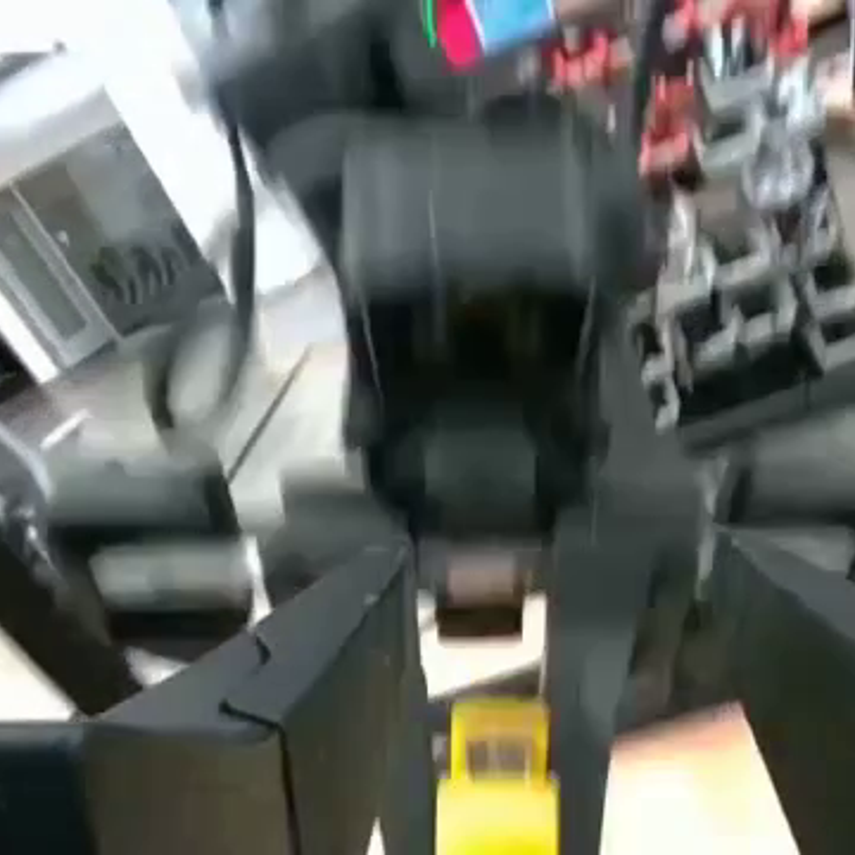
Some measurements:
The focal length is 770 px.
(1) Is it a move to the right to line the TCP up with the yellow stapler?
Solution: no
